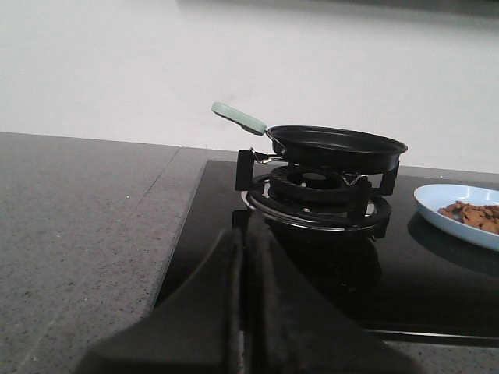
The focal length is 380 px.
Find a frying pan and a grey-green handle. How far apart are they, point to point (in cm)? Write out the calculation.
Frying pan: at (306, 152), depth ≈ 40.1 cm
Grey-green handle: at (250, 124), depth ≈ 40.4 cm
Offset across the image ≈ 6.5 cm
Depth offset = 40.4 − 40.1 = 0.3 cm
Total distance = √(offset across the image² + depth offset²) = √(6.5² + 0.3²) = 6.5 cm
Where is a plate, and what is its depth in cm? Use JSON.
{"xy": [432, 196], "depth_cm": 51.1}
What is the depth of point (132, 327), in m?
0.065
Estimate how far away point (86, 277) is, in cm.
29.6
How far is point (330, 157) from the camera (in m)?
0.390
